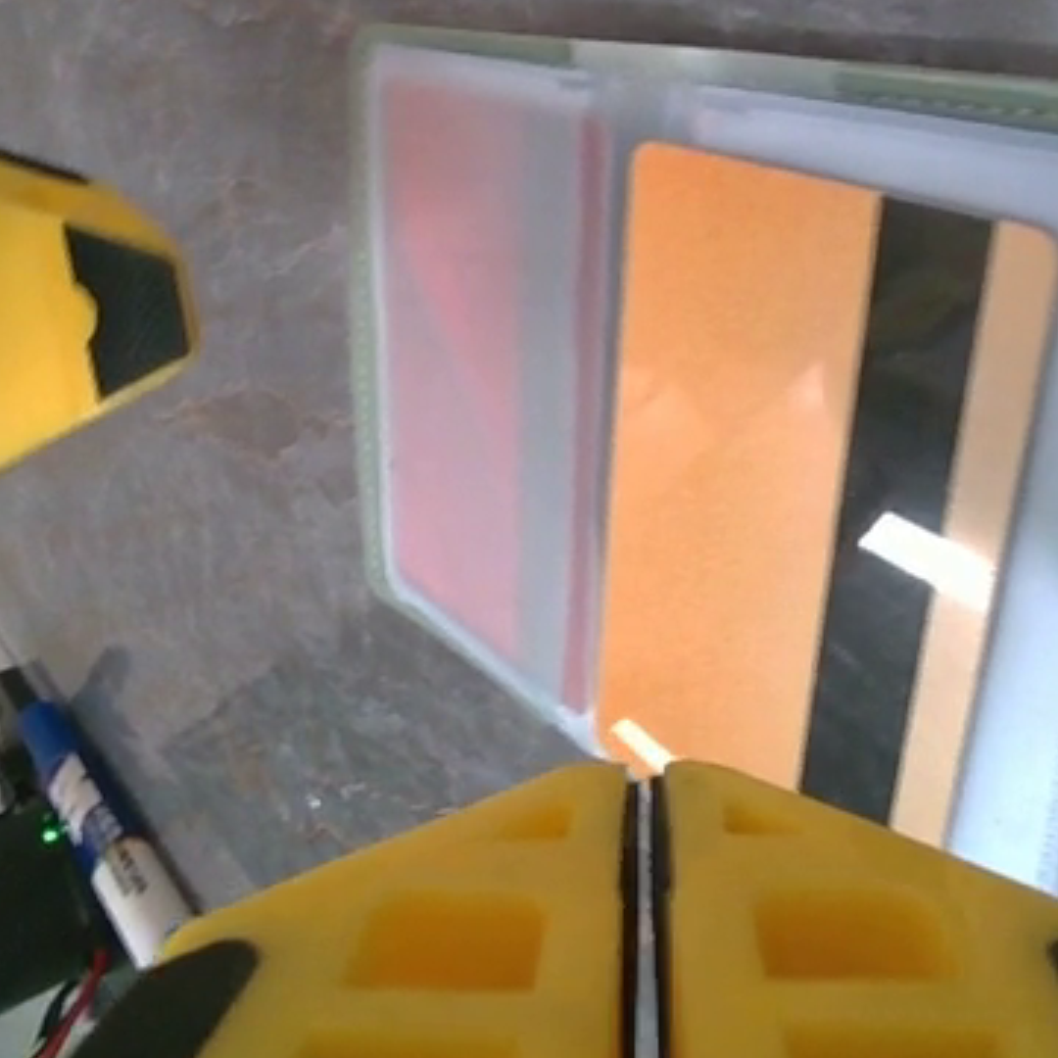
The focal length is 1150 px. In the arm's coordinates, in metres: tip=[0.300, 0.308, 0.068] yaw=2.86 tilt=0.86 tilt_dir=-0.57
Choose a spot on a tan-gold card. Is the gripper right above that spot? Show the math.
Tan-gold card: at (827, 483)
Where the gripper would land: (954, 650)
Error right in the picture ≈ -0.018 m
Error up in the picture ≈ 0.013 m
Picture right, in the arm's axes = (cos(yaw), sin(yaw)) = (cos(2.86), sin(2.86)) = (-0.961, 0.278)
Picture up, in the arm's axes = (-sin(yaw), cos(yaw)) = (-0.278, -0.961)
Move = error right * picture right + error up * picture up = -0.018 * (-0.961, 0.278) + 0.013 * (-0.278, -0.961) = (0.014, -0.017) m
Goal = tip + move = (0.300, 0.308) + (0.014, -0.017) = (0.314, 0.291) m
Length of the move = sqrt(0.014^2 + (-0.017)^2) = 0.022 m
Lined up (within 0.02 m)? 0.022 >= 0.02, so no
